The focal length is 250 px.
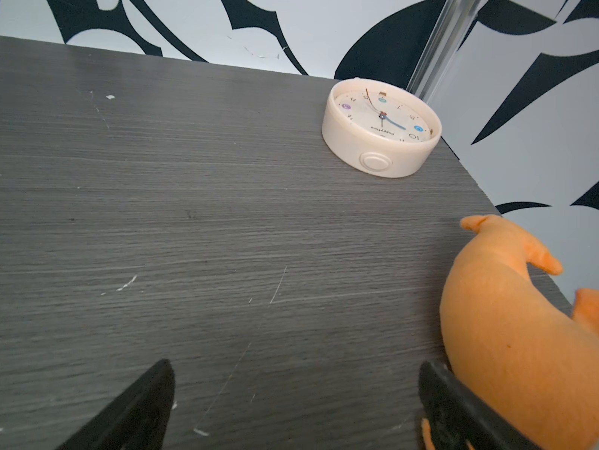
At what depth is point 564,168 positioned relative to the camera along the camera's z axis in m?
0.251

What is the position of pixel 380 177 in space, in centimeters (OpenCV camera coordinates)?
(8.5, -4.7, 26.1)

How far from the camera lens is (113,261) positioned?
0.160m

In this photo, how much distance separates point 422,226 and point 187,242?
195 mm

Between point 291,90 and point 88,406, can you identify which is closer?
point 88,406

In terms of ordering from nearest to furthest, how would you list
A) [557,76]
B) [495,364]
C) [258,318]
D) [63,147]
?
[495,364], [258,318], [63,147], [557,76]

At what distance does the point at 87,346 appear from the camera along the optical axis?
132 millimetres

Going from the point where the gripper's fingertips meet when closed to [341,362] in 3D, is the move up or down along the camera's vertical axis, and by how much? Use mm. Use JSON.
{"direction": "down", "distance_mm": 24}

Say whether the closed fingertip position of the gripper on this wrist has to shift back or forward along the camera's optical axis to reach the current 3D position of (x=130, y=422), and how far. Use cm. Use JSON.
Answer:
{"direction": "back", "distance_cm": 2.4}

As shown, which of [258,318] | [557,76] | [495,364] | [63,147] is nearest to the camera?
[495,364]

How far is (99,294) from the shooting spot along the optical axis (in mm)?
148

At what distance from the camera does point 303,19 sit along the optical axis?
351 millimetres

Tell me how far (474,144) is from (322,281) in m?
0.319

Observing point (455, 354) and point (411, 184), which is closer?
point (455, 354)

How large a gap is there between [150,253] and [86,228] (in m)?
0.047

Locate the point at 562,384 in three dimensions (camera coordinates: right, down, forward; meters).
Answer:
(0.104, 0.059, 0.096)

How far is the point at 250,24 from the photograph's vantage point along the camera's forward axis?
350 mm

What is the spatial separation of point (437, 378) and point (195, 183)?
0.656 feet

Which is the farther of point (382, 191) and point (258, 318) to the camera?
point (382, 191)

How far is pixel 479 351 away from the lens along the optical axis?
0.123 meters

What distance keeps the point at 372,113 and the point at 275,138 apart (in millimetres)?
108

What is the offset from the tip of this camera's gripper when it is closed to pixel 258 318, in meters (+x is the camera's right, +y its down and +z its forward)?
(-0.026, 0.003, 0.058)

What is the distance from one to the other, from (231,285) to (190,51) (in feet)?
1.149

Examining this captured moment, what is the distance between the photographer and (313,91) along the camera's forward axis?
1.166ft

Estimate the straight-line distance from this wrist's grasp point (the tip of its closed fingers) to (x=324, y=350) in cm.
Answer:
5.8

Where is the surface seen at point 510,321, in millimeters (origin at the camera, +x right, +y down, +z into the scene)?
(103, 44, 119)

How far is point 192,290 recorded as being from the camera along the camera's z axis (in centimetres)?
15.7
